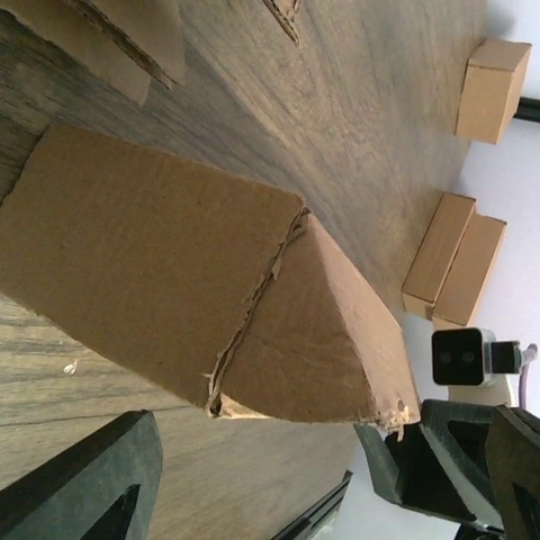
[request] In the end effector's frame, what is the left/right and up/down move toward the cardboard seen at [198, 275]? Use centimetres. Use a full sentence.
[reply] It's 2.9 cm to the left and 2.8 cm up in the gripper's frame.
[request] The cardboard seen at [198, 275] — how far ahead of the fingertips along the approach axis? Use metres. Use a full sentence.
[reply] The along-axis distance from the fingertips to the cardboard seen at [198, 275] works out to 0.021 m.
